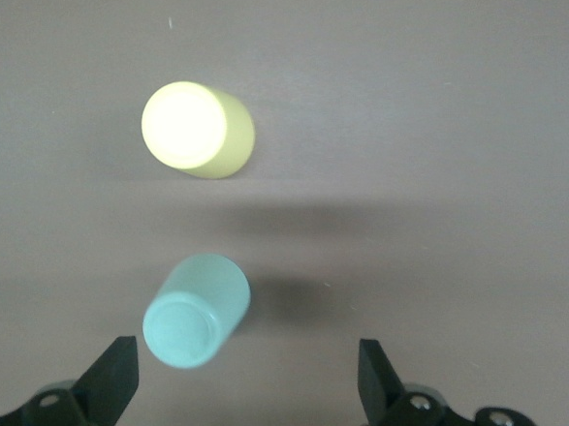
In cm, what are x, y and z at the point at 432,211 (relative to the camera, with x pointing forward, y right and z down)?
(32.7, 12.8, -0.1)

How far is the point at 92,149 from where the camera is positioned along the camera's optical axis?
32.9cm

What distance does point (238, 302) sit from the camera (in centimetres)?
30.9

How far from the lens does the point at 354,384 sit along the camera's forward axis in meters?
0.349

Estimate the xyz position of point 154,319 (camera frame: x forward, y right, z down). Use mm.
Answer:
(254, -89, 73)

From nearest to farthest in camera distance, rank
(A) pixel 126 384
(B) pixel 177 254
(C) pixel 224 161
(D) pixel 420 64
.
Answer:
(A) pixel 126 384 < (C) pixel 224 161 < (D) pixel 420 64 < (B) pixel 177 254

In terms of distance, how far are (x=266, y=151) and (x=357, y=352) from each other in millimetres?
201

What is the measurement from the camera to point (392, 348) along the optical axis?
344 mm

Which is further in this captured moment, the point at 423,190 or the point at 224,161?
the point at 423,190

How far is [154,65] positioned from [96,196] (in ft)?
0.417

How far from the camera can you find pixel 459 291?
335mm

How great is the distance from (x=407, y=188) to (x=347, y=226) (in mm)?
61

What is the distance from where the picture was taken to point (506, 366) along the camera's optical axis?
34.3 centimetres

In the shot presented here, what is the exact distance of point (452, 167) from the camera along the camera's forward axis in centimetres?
32.1

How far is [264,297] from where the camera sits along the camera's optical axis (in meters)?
0.342

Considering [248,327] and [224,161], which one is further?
[248,327]

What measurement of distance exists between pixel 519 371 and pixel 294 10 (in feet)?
1.233

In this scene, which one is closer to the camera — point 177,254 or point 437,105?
point 437,105

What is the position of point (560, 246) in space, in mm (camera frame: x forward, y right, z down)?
(327, 240, 29)

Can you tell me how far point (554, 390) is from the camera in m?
0.344

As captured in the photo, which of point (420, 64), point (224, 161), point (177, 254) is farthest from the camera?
point (177, 254)

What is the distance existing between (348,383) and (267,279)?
125 millimetres

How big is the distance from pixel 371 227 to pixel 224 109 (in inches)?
6.46
